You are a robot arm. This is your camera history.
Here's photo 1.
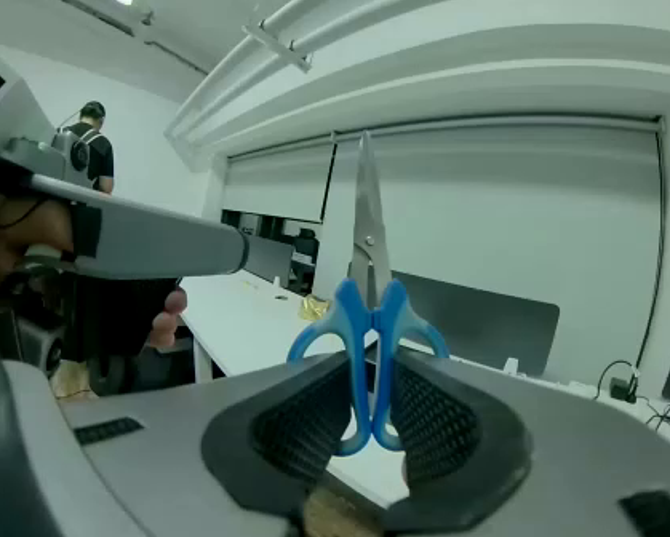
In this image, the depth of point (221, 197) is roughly 9.2 ft.
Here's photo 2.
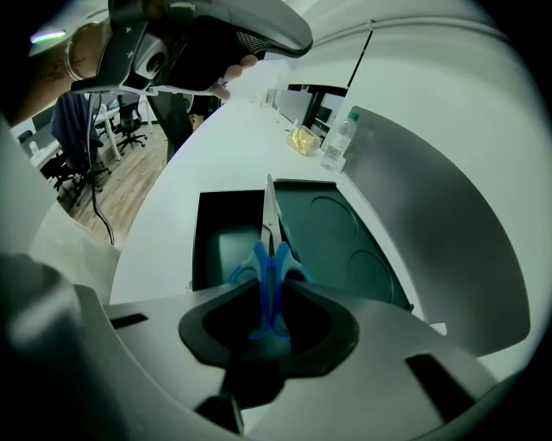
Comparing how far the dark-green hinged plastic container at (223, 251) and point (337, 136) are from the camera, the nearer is the dark-green hinged plastic container at (223, 251).
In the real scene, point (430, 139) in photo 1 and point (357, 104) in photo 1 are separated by 1.5 ft, point to point.
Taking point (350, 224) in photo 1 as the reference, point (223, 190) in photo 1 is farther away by 4.4 ft.
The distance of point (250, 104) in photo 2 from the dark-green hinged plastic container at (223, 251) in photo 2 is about 5.8 ft.
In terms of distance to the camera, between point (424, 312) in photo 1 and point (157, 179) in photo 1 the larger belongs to point (157, 179) in photo 1.
